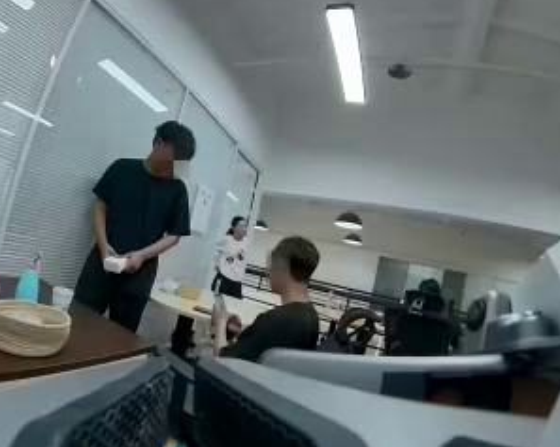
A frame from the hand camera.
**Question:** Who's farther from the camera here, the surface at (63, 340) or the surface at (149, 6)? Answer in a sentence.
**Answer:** The surface at (149, 6) lies farther out.

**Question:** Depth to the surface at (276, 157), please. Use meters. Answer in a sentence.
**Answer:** The surface at (276, 157) sits about 4.19 meters away.

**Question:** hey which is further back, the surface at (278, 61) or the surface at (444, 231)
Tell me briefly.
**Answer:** Farther: the surface at (444, 231)

